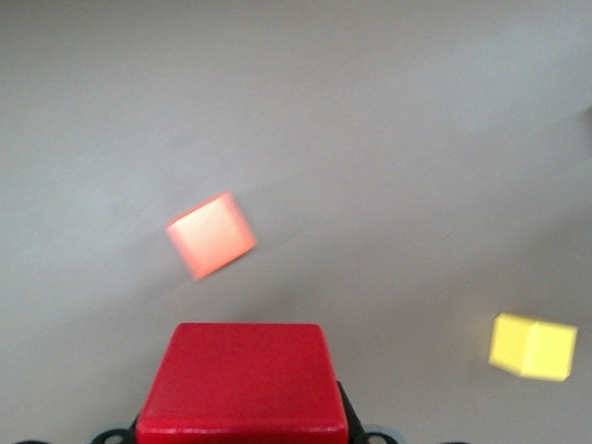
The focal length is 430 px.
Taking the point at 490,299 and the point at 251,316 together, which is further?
the point at 490,299

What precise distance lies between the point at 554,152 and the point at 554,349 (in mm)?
210

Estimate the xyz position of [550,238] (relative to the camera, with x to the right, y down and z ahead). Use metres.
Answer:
(0.275, 0.018, 0.475)

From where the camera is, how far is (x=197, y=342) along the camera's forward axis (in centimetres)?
12.8

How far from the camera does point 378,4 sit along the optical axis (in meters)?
0.431

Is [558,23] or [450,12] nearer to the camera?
[450,12]

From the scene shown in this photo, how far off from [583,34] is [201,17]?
420mm

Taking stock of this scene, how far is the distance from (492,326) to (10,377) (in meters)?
0.454

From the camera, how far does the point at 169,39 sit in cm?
37.8

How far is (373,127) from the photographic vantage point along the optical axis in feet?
1.394

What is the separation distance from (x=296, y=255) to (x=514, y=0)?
0.363 m

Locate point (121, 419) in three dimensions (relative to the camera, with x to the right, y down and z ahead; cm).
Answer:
(-15.0, 16.9, 35.5)

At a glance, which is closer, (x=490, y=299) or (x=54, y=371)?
(x=54, y=371)

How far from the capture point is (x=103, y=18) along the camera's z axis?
36.5 cm

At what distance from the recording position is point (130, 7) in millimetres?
371

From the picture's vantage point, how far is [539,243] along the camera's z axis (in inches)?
18.55

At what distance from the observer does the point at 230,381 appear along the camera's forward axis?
0.110 m
